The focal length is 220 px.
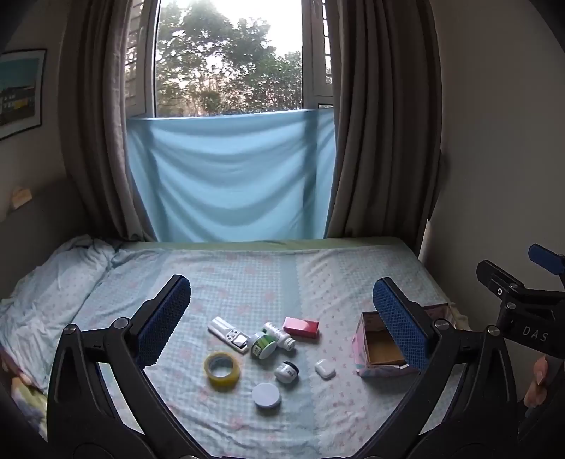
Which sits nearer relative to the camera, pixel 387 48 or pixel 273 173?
pixel 387 48

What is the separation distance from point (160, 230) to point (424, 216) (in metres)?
1.601

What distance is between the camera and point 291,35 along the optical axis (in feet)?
2.881

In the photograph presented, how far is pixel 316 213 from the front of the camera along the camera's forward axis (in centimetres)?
124.9

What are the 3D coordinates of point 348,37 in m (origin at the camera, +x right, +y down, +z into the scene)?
(0.289, -0.788, 0.686)

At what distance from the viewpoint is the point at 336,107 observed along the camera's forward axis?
0.901m

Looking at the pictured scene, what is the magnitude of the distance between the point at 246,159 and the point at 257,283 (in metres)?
0.651

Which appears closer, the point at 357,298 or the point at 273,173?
the point at 357,298

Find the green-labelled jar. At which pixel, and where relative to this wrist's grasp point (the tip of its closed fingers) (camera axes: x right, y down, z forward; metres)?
(263, 344), offset (-0.053, 0.315, 0.386)

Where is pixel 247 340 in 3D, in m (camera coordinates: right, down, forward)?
(-0.109, 0.373, 0.572)

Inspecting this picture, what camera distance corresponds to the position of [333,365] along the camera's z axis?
50.2 cm

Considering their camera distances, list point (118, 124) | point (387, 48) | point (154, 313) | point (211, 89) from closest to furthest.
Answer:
1. point (154, 313)
2. point (387, 48)
3. point (118, 124)
4. point (211, 89)

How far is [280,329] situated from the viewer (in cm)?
62.8

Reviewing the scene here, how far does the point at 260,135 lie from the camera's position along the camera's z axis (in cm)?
108.0

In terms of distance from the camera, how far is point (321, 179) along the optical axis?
1.184m

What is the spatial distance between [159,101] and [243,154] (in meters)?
0.633

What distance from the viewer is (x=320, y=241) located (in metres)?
1.056

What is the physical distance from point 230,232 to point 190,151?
1.753ft
